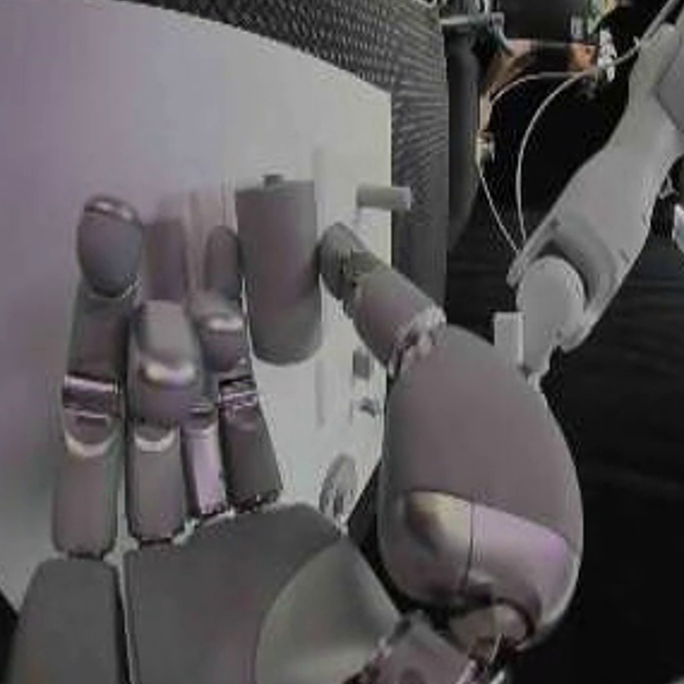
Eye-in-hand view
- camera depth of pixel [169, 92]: 10.5 cm.
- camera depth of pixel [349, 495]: 31.6 cm.
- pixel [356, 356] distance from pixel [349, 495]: 11.7 cm.
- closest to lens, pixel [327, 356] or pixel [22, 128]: Pixel [22, 128].
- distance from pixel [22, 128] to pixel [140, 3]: 6.4 cm.
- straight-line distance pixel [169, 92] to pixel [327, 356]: 18.7 cm.
